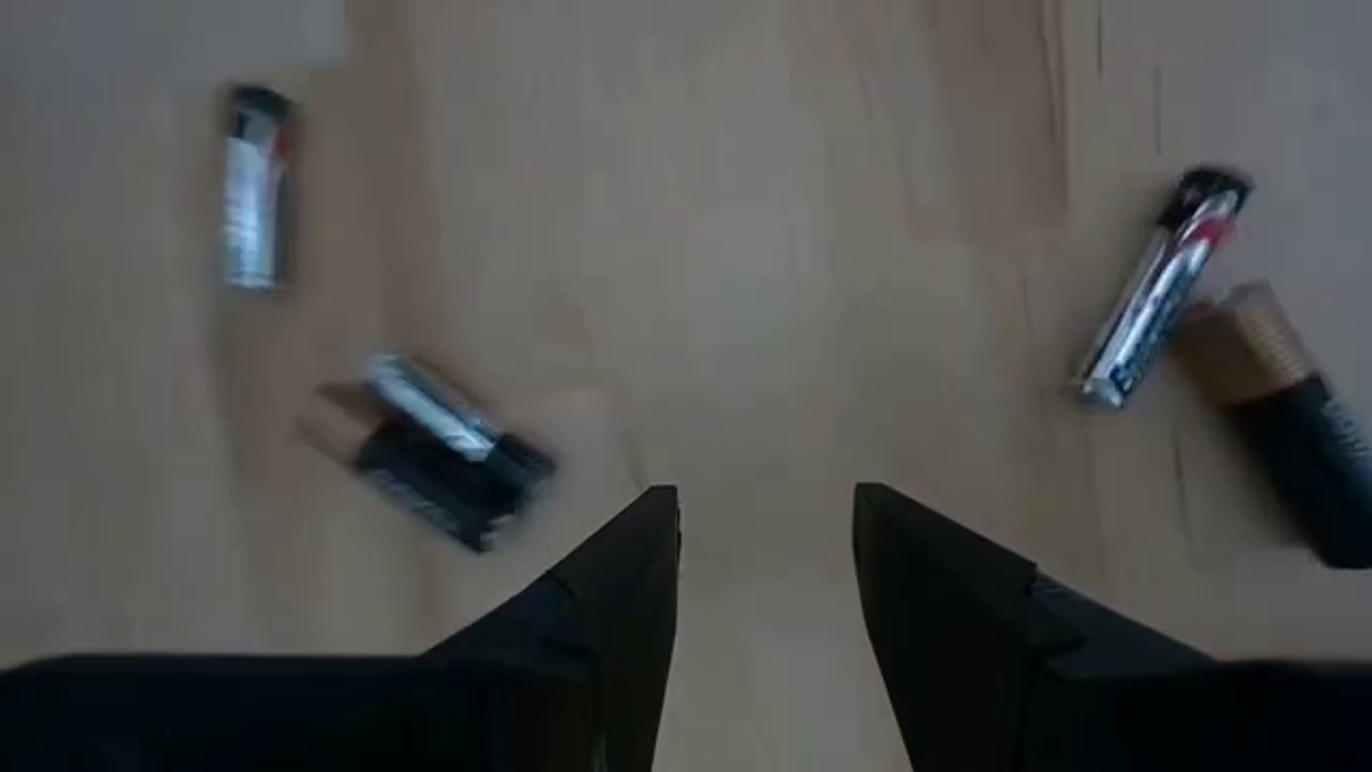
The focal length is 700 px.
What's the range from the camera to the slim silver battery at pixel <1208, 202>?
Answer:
~4.6 inches
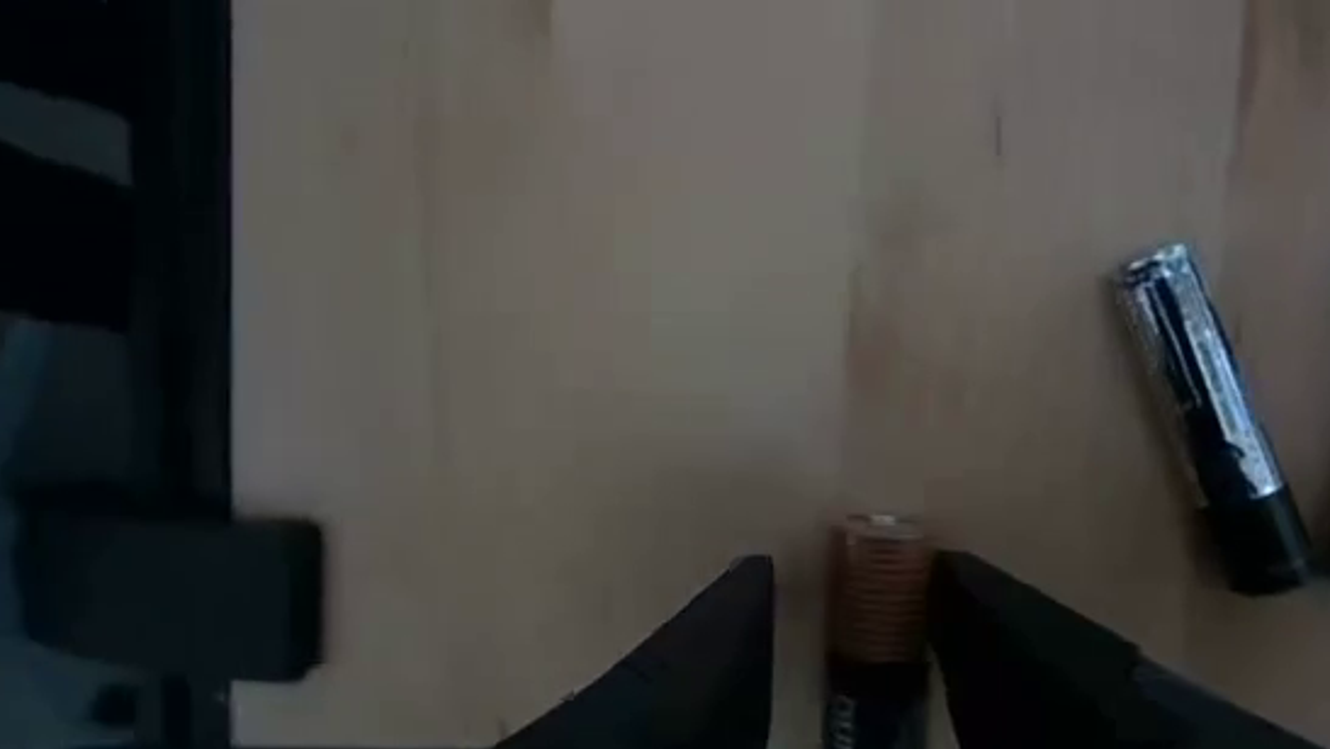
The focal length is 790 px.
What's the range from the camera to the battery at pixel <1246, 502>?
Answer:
~3.4 inches
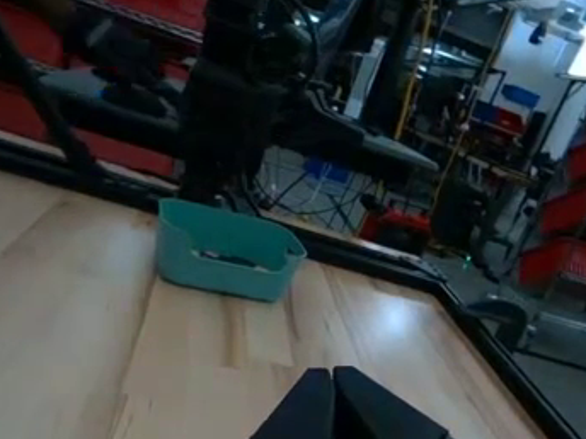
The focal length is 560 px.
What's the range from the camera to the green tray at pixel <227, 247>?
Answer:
~25.3 inches
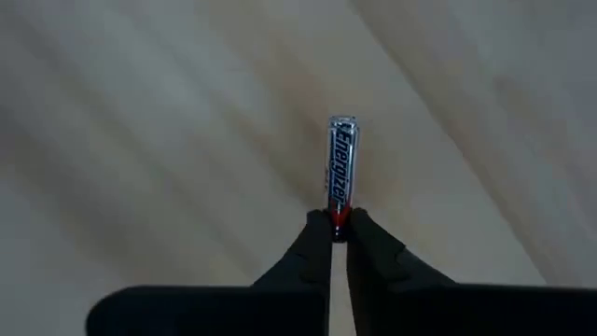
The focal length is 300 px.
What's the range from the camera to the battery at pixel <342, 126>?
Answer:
~3.6 inches
